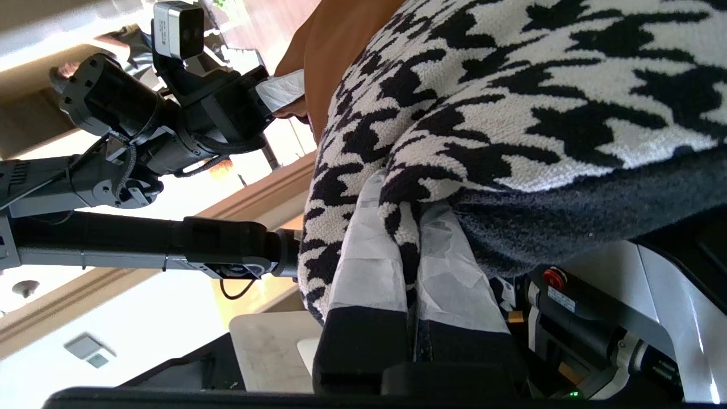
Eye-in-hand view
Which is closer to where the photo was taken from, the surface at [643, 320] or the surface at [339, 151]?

surface at [339, 151]

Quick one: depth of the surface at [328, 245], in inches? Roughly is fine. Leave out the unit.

6

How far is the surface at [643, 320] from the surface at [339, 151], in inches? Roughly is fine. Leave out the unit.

23

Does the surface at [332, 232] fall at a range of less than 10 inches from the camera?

yes

